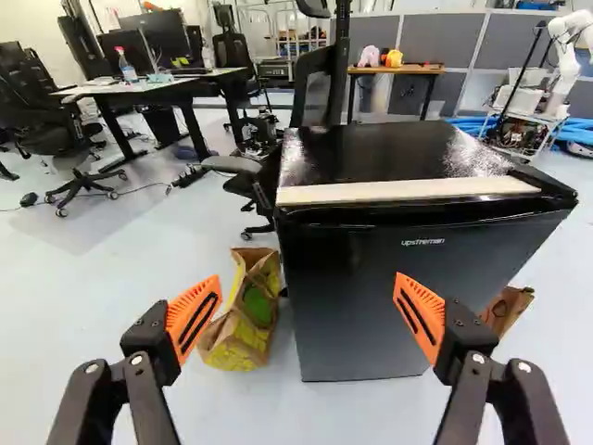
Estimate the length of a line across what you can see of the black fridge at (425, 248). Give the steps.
Actual size ≈ 44.7 cm
Edges: (282, 255), (541, 244)
Size in pixels = sqrt((541 - 282)^2 + (255 - 244)^2) = 259 px
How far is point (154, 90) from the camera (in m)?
1.336
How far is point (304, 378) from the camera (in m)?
0.807
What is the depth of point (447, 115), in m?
2.740
